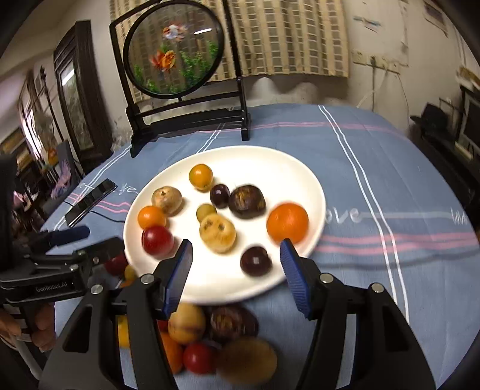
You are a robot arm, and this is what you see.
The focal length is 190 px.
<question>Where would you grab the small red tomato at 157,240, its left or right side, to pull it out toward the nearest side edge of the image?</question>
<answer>left</answer>
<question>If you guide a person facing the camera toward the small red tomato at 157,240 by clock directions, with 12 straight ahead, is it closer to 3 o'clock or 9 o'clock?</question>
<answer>3 o'clock</answer>
